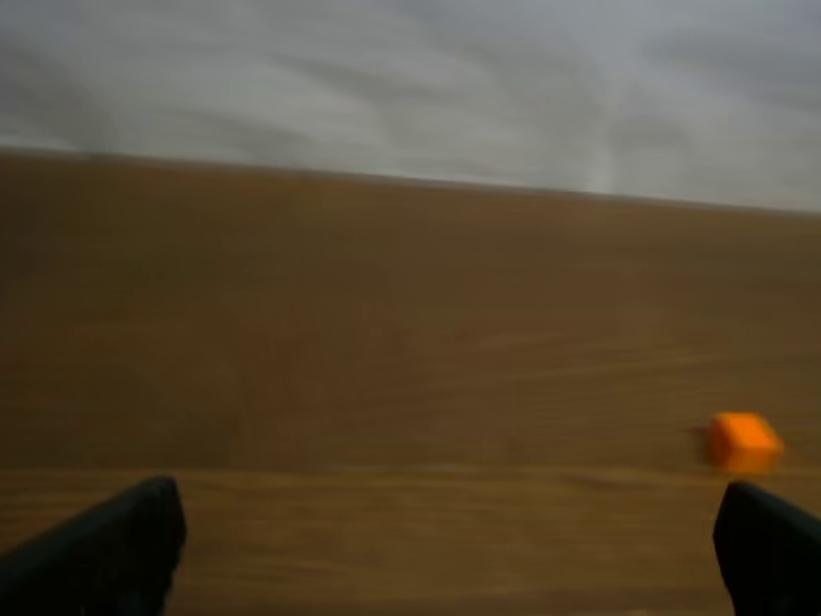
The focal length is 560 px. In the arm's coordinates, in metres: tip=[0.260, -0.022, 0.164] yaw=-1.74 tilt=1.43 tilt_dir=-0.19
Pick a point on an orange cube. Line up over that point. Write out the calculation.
Orange cube: pixel (746, 444)
Spot straight below the gripper: below the image
Offset right in the image ≈ 0.189 m
Offset up in the image ≈ 0.174 m
Image right, in the arm's axes = (cos(yaw), sin(yaw)) = (cos(-1.74), sin(-1.74)) = (-0.168, -0.986)
Image up, in the arm's axes = (-sin(yaw), cos(yaw)) = (0.986, -0.168)
Move = offset right × image right + offset up × image up = 0.189 × (-0.168, -0.986) + 0.174 × (0.986, -0.168) = (0.140, -0.216) m
Goal = tip + move = (0.260, -0.022) + (0.140, -0.216) = (0.400, -0.238) m
Distance to move = √(0.140² + (-0.216)²) = 0.257 m
Already lined up (within 0.02 m)? 0.257 ≥ 0.02, so no
